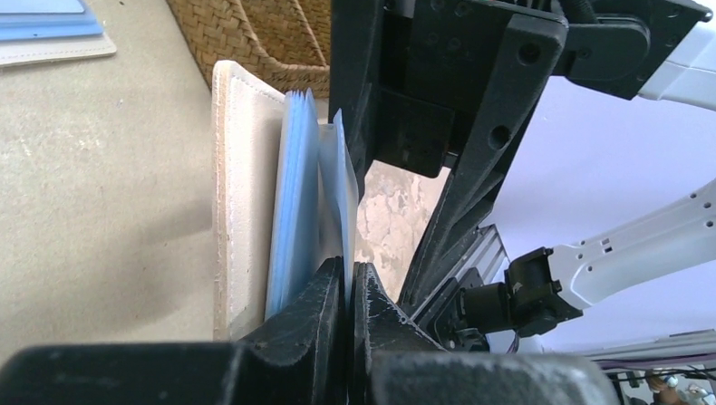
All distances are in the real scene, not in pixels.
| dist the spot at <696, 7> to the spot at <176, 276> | 33.4 centimeters |
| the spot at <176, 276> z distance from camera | 24.7 centimeters |
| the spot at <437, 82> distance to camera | 18.0 centimeters |
